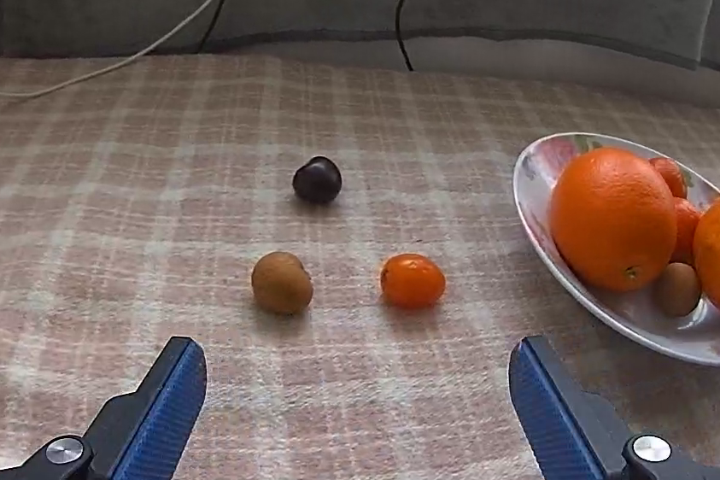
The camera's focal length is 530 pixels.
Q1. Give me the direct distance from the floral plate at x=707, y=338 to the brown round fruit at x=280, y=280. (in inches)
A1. My estimate is 8.2 in.

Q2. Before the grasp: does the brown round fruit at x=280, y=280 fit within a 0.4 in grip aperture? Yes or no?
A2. No.

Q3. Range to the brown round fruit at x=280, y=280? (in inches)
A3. About 8.3 in.

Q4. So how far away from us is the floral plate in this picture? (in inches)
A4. Its depth is about 8.4 in.

